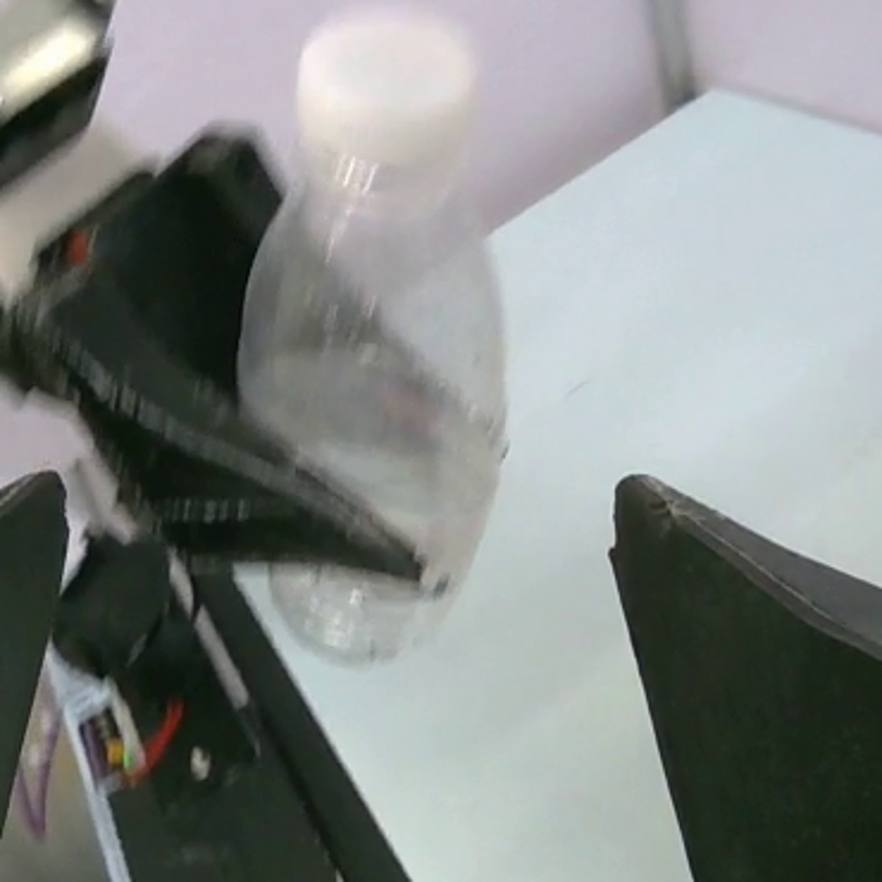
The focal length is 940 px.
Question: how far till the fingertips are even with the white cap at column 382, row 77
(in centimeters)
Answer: 6 cm

